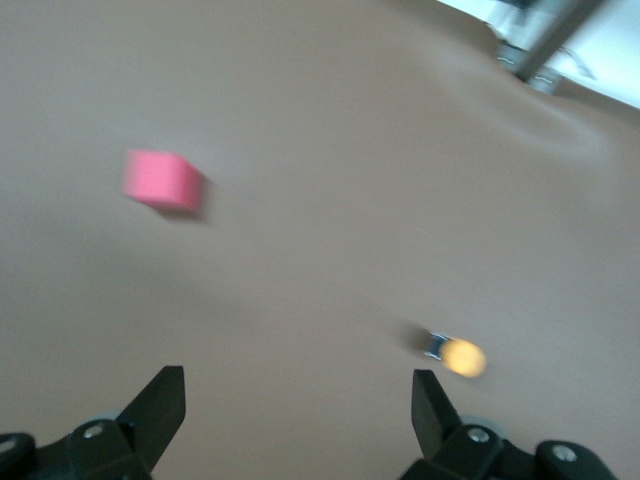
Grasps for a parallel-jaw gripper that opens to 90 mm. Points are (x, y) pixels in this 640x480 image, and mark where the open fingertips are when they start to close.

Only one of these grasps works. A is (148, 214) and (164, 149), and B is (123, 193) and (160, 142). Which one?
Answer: A

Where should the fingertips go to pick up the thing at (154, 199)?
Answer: [[160, 212], [164, 151]]

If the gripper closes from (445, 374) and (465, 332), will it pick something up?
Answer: Yes

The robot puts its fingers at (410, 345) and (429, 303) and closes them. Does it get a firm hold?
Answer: No

